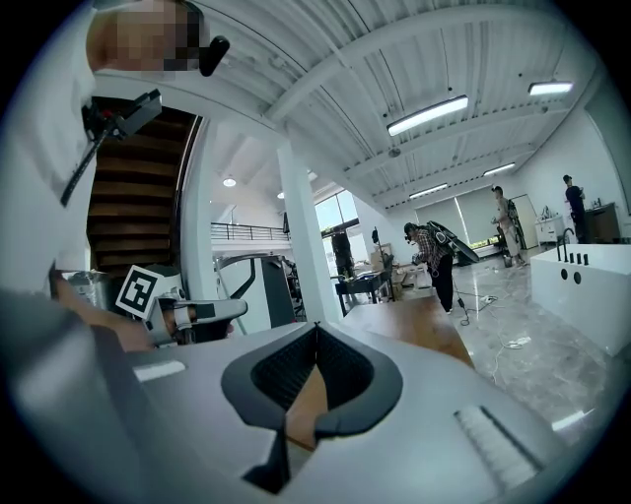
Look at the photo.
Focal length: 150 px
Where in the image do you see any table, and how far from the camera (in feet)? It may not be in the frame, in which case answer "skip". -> (414, 320), 2.0 ft
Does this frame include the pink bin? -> No.
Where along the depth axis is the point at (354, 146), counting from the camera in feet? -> Approx. 7.0 ft.
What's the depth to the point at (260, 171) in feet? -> Approx. 17.5 ft.
